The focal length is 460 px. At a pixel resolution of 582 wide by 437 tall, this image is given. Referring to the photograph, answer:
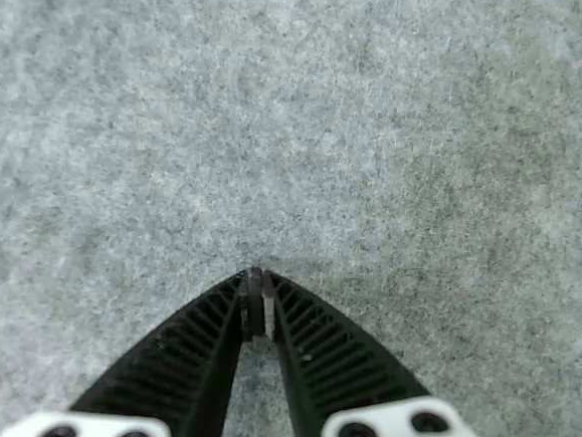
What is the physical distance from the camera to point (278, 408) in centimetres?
12.2

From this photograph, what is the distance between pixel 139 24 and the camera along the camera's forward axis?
0.12 metres

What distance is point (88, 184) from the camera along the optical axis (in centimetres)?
12.1

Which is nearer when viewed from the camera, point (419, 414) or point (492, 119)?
point (419, 414)

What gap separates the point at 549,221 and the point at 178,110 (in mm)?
107

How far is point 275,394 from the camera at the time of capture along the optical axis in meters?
0.12

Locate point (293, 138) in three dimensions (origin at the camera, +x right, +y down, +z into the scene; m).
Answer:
(0.001, -0.022, 0.126)

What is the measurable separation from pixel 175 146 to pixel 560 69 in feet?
0.37

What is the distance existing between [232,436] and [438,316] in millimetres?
63

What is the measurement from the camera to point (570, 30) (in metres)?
0.13

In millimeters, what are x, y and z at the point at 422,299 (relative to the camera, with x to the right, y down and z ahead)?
(36, 22, 126)

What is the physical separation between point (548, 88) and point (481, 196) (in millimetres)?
37

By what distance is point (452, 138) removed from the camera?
129mm

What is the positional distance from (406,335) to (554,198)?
5.6 centimetres

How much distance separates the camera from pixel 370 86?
12.8 centimetres

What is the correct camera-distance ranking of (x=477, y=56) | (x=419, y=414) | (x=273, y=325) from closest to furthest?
(x=419, y=414)
(x=273, y=325)
(x=477, y=56)

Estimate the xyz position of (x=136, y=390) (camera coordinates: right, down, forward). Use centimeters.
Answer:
(-2.8, 3.1, 8.2)

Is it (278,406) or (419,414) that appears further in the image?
(278,406)

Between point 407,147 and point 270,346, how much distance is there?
0.07 m

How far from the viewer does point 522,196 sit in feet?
0.42

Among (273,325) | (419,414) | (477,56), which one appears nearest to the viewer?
(419,414)

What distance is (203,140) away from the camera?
0.12 meters

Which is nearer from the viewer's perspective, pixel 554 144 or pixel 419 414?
pixel 419 414
